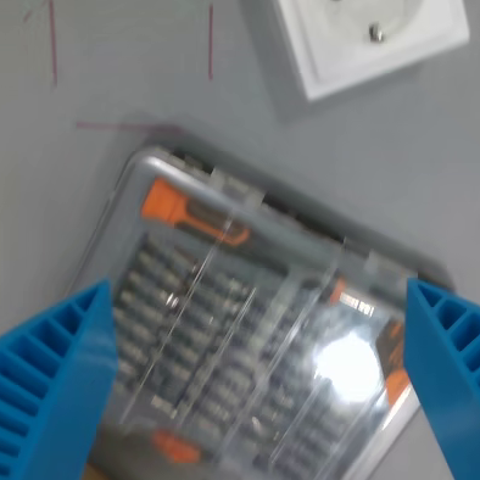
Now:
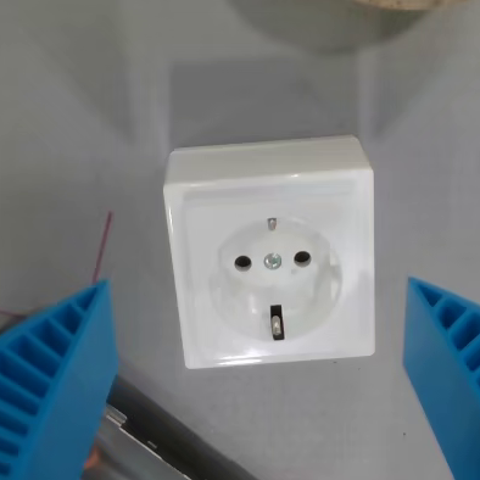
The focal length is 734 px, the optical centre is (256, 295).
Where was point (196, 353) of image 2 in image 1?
[314, 78]
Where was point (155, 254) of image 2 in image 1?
[255, 35]
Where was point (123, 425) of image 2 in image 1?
[264, 200]
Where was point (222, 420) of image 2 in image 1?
[345, 186]
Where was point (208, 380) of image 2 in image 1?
[326, 149]
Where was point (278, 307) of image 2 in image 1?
[375, 24]
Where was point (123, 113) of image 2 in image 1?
out of view
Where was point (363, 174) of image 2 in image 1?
out of view
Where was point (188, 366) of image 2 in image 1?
[309, 96]
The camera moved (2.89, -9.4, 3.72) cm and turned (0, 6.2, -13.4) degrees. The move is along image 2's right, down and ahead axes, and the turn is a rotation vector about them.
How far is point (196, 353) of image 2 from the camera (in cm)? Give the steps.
Match in image 1: (314, 78)
Lens distortion: small
With the camera's turn undone = (314, 78) rotated by (0, -6.2, 13.4) degrees = (284, 89)
Shift in y = 89 − 353 = -264 px
Pixels from centre = 89 − 295 = -206 px
Depth = (focal length × move down − pixels from centre × move ahead) / shift = (734 × (-9.4) − (-206) × 3.72) / (-264) = (-6899.6 − (-766.32)) / (-264) = -6133.28 / (-264) = 23.2 cm
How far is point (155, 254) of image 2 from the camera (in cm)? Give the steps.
Match in image 1: (255, 35)
Lens distortion: small
With the camera's turn undone = (255, 35) rotated by (0, -6.2, 13.4) degrees = (237, 32)
Shift in y = 32 − 254 = -222 px
Pixels from centre = 32 − 295 = -263 px
Depth = (focal length × move down − pixels from centre × move ahead) / shift = (734 × (-9.4) − (-263) × 3.72) / (-222) = (-6899.6 − (-978.36)) / (-222) = -5921.24 / (-222) = 26.7 cm
